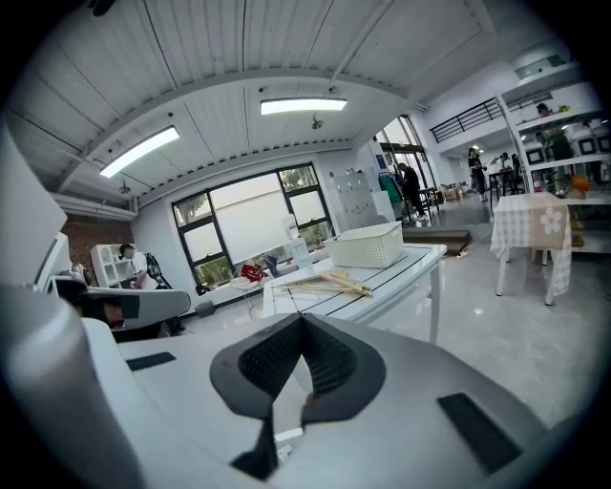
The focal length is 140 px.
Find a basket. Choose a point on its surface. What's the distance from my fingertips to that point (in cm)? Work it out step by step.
Where the fingertips would meet: pixel (295, 309), depth ≈ 10.7 cm
Basket: pixel (374, 246), depth ≈ 54.3 cm
Ahead = object depth - fingertip depth = 54.3 - 10.7 = 43.6 cm
Right of the fingertips ≈ 28.6 cm
Down from the fingertips ≈ -3.2 cm
Distance = √(ahead² + right² + down²) = √(43.6² + 28.6² + (-3.2)²) = 52.2 cm
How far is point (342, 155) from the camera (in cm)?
343.3
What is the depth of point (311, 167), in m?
3.535
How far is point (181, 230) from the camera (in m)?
2.734
